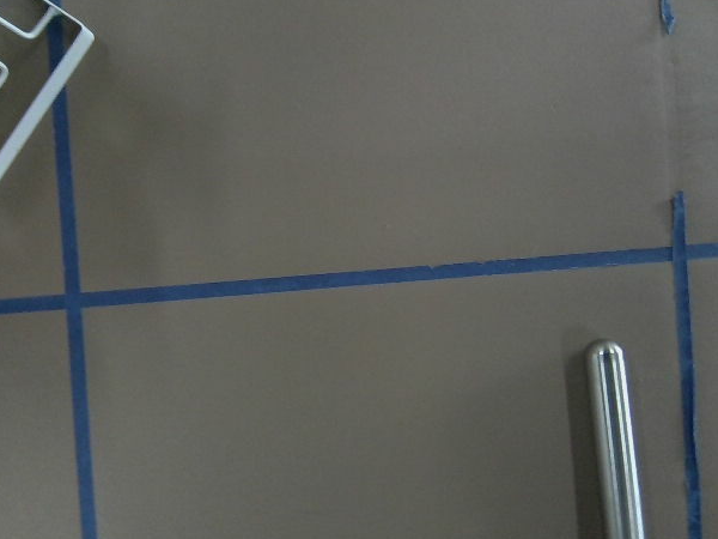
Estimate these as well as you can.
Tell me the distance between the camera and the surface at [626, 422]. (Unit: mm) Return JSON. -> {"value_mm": 364}
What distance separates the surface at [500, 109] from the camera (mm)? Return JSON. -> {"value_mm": 366}
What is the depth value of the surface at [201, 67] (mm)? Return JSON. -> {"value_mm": 361}
